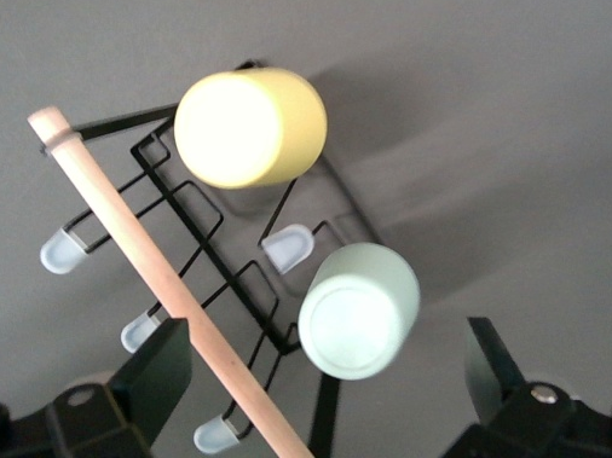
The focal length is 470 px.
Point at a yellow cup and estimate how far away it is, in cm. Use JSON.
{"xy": [250, 128], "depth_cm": 23.2}
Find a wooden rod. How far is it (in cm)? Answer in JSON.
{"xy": [48, 122], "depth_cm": 21.3}
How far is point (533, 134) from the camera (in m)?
0.383
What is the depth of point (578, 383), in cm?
42.8
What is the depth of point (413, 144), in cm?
38.7
